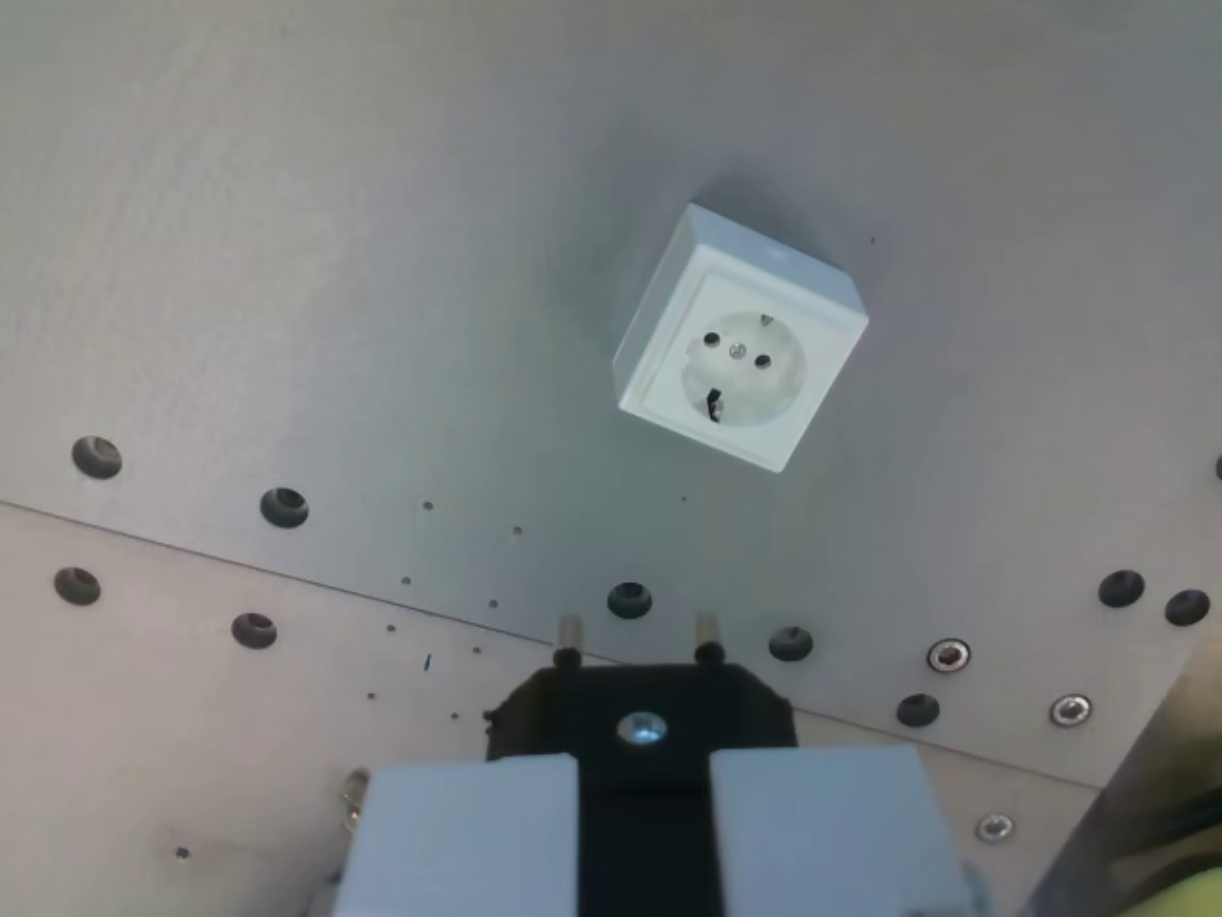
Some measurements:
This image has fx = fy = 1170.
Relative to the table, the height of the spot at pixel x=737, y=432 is 51mm.
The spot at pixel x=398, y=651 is 0mm above the table.
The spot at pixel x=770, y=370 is 35mm above the table.
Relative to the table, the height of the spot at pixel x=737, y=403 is 39mm.
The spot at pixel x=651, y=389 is 52mm above the table.
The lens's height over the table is 396mm.
